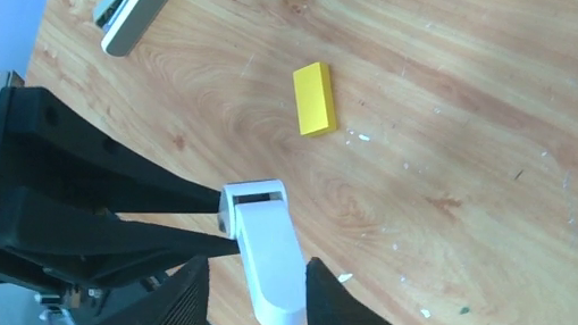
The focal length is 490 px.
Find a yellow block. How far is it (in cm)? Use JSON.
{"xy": [311, 77], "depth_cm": 35.9}
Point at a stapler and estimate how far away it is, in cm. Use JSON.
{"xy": [125, 13], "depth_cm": 48.7}
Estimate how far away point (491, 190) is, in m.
0.291
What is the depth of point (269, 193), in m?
0.224
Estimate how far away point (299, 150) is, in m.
0.380
